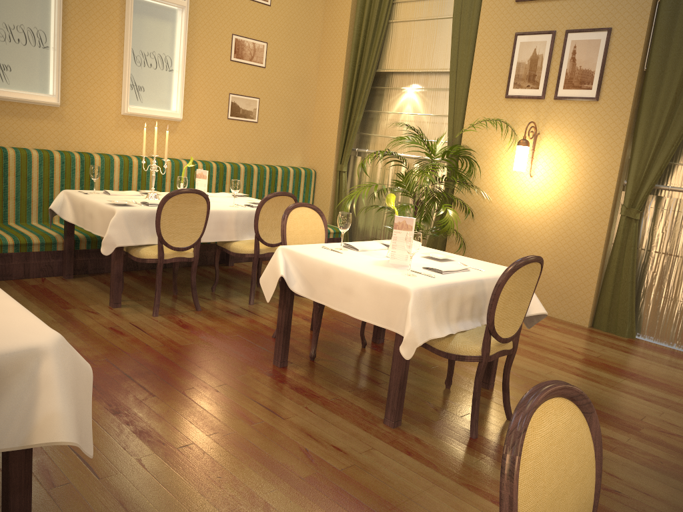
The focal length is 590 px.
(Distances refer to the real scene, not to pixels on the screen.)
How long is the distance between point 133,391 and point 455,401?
1790 mm

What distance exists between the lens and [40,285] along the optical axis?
4.77 m

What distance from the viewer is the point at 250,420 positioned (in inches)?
115

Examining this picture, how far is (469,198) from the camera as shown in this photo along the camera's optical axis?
20.4ft

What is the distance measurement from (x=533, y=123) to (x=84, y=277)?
4.29 metres

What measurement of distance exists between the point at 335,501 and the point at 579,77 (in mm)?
4496

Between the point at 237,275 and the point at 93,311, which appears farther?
the point at 237,275

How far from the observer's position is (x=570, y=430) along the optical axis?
125 centimetres

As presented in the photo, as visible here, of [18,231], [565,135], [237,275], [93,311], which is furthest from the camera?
[237,275]

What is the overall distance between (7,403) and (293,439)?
1459 millimetres

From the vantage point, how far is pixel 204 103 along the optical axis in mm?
6634

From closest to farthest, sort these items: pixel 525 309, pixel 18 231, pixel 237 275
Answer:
pixel 525 309 → pixel 18 231 → pixel 237 275

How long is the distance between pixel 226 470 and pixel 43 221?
157 inches

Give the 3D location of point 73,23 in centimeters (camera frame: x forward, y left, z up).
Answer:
(551, 250, 216)

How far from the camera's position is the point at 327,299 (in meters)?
3.23

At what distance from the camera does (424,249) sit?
397cm

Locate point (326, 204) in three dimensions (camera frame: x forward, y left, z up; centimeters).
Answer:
(773, 20, 68)

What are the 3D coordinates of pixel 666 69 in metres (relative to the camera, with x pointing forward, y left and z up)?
(4.86, -2.67, 1.54)

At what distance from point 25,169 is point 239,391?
3.44 m

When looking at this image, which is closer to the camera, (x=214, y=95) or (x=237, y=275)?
(x=237, y=275)

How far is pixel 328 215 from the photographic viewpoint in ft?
25.3

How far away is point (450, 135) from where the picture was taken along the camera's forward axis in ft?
20.9

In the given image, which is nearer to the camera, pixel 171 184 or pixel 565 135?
pixel 565 135
